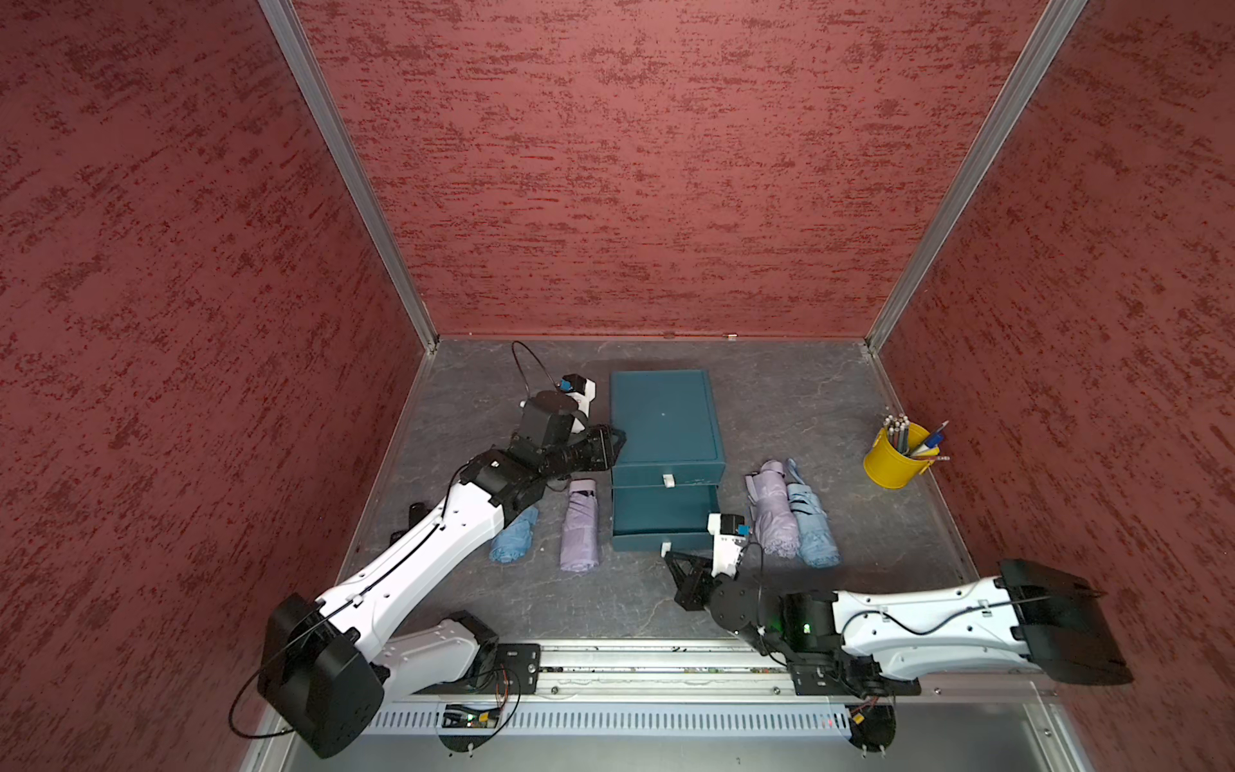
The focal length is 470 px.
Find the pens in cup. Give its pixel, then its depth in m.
(898, 426), 0.855 m
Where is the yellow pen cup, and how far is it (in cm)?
(889, 467), 92.1 cm
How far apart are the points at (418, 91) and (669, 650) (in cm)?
105.6
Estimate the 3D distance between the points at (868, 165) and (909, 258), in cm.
28.0
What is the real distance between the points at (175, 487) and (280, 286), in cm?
33.0
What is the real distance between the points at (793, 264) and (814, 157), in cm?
25.4
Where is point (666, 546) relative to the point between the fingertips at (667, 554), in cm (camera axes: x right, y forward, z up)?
-0.1, 1.3, 0.9
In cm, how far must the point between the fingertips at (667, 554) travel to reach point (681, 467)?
14.3
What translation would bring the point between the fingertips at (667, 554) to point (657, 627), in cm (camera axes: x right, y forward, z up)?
-1.4, 4.3, -14.1
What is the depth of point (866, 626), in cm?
53.1
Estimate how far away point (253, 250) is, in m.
0.687
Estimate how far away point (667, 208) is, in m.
0.978
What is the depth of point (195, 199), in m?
0.596
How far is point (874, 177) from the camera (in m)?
0.931
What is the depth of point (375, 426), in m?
1.022
